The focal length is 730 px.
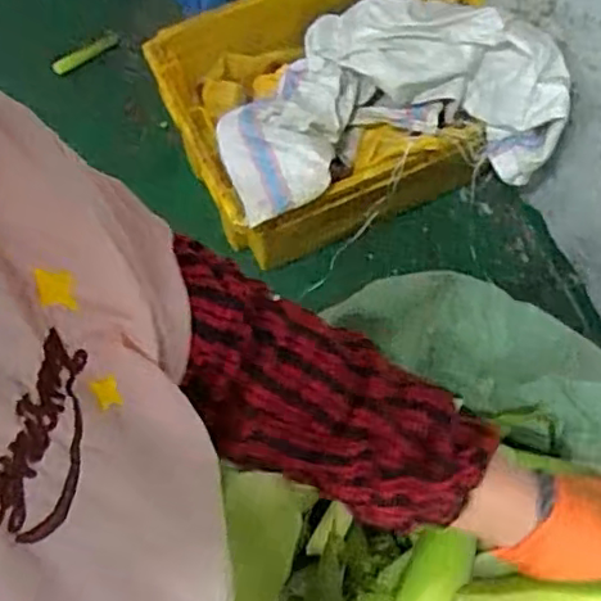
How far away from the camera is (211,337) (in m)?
0.374

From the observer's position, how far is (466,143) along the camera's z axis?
4.225ft

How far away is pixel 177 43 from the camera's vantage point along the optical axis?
1.377m

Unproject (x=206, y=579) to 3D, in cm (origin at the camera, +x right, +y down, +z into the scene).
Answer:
(-4.0, 12.0, 31.3)

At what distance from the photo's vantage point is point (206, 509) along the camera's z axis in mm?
316

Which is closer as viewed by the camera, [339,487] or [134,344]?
[134,344]

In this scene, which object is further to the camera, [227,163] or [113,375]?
[227,163]

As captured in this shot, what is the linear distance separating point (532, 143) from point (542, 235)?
293 millimetres

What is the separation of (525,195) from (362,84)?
1.420 ft

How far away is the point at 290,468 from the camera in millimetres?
415

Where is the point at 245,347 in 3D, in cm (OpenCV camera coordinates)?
(-3.0, 2.5, 39.6)

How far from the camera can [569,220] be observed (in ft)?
4.543

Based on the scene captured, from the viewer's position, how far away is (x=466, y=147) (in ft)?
4.225

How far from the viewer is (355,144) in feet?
4.370

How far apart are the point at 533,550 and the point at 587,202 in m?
1.033

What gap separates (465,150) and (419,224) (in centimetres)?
24.6

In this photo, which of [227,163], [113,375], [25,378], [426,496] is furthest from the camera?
[227,163]

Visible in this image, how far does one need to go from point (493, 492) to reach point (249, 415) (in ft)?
0.472

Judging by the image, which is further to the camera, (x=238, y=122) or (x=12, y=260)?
(x=238, y=122)

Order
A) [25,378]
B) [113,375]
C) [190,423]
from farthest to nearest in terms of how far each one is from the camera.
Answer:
[190,423]
[113,375]
[25,378]

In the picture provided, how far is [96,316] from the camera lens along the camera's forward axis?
0.898 ft

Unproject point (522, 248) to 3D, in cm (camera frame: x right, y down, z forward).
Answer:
(45.6, -10.7, 151.9)

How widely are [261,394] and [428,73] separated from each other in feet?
3.299
